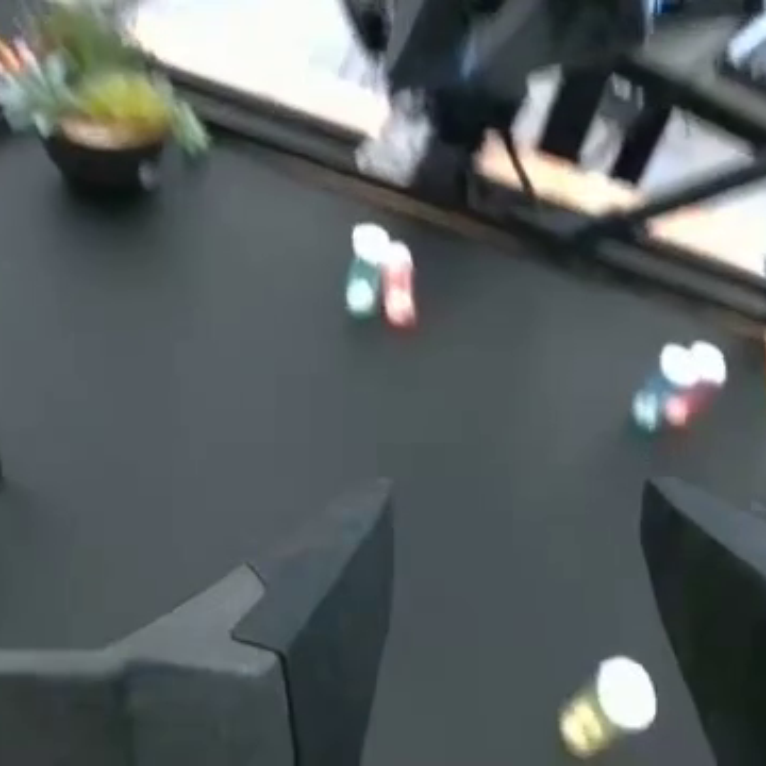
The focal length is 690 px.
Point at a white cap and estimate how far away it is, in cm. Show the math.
Location: (626, 694)
Endpoints: (596, 694), (654, 694)
Apparent span = 654 − 596 = 58 px
Physical span ≈ 2.8 cm
Depth = focal length × physical span / apparent span = 690 × 2.8 / 58 = 33.3 cm
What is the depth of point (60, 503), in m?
0.38
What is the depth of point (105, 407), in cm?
42.5
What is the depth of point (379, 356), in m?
0.52
